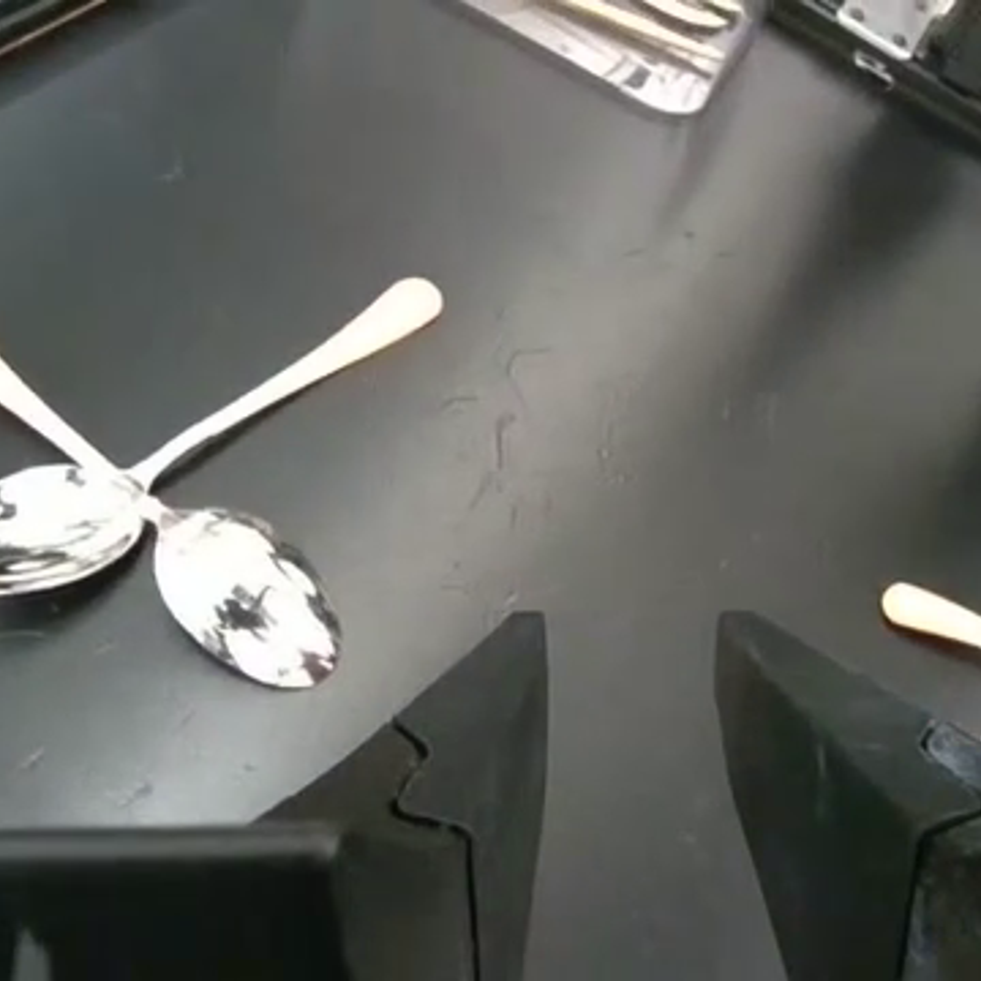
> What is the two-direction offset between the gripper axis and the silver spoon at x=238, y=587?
Left: 4.3 in, down: 2.5 in.
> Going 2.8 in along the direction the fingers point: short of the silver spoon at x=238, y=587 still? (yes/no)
Yes.
